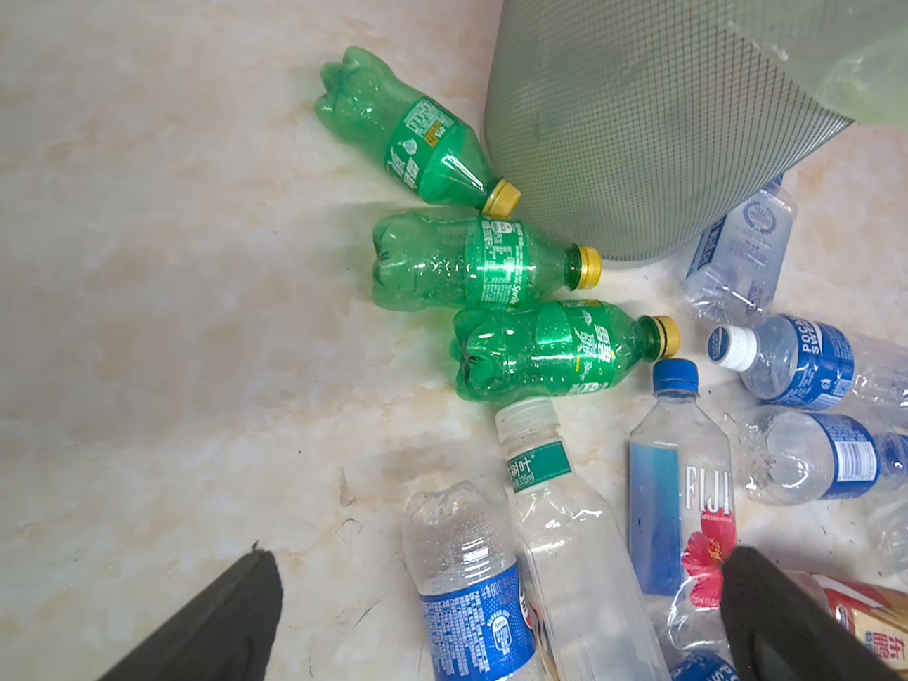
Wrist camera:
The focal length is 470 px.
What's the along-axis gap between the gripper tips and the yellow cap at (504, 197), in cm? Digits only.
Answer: 27.8
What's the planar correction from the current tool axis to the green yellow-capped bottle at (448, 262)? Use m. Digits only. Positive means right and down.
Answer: -0.027, 0.022
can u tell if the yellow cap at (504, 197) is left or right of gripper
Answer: right
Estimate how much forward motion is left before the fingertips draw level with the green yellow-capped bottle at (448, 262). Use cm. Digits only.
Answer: 22.3
